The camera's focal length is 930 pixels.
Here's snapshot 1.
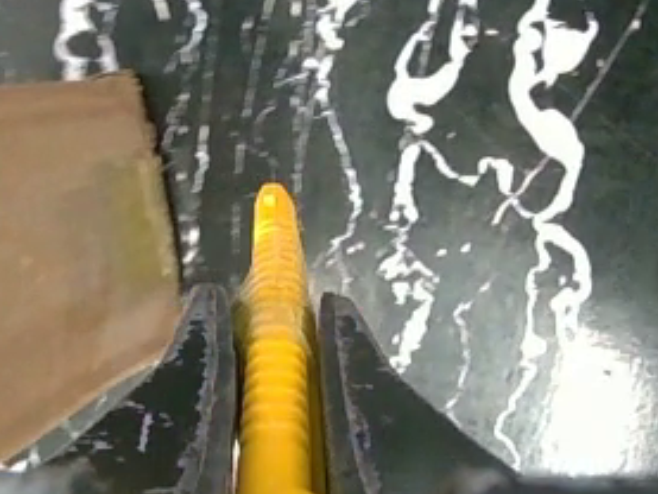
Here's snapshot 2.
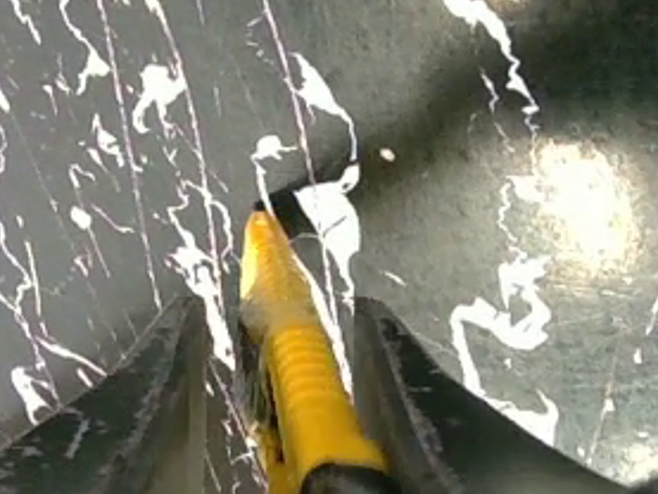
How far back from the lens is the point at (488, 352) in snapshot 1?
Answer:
320 mm
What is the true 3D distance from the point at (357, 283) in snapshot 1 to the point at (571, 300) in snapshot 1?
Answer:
73 mm
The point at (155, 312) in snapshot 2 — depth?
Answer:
250 mm
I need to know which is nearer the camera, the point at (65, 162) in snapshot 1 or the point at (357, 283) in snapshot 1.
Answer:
the point at (65, 162) in snapshot 1
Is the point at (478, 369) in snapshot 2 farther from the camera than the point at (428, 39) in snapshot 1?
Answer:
no
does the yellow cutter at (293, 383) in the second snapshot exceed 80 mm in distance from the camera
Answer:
yes
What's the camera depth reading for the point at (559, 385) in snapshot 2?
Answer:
192 mm
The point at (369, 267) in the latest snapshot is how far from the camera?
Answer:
201 mm
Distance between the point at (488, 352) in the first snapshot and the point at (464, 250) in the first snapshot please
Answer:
36 mm
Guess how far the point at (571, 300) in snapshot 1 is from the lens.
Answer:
308 mm
